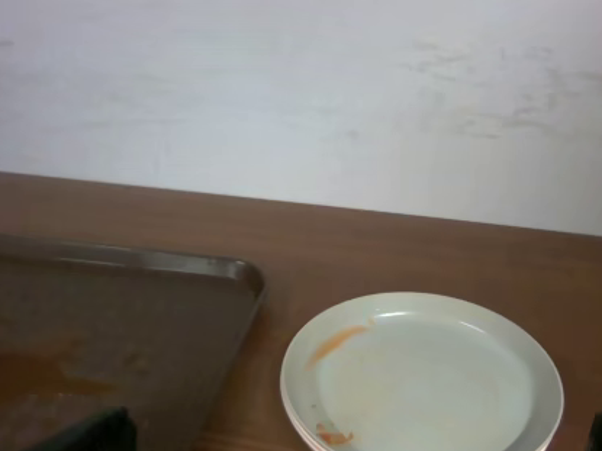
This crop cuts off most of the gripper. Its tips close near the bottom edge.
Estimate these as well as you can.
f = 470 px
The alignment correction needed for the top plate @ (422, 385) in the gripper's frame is 1.8 inches right and 6.0 inches down.
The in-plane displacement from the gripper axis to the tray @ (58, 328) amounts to 9.5 inches left and 5.3 inches down.
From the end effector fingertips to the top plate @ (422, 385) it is 10.1 inches.
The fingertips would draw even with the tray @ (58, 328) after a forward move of 9.6 inches.
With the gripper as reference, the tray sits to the left.
